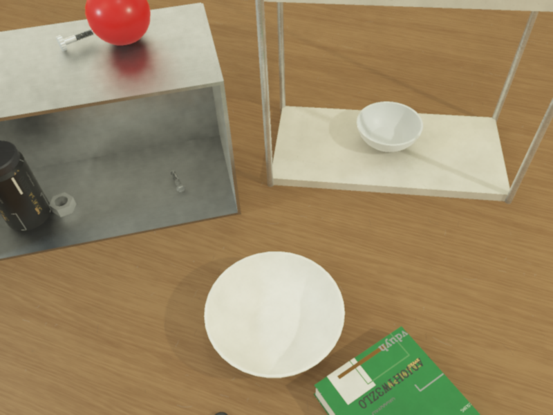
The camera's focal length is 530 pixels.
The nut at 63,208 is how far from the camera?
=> ~0.813 m
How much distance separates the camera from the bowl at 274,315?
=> ~0.705 m
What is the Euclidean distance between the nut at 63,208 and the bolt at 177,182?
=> ~0.178 m
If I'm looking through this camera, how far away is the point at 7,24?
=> ~1.194 m
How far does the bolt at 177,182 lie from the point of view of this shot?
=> ~0.849 m
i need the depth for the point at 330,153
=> ~0.878 m
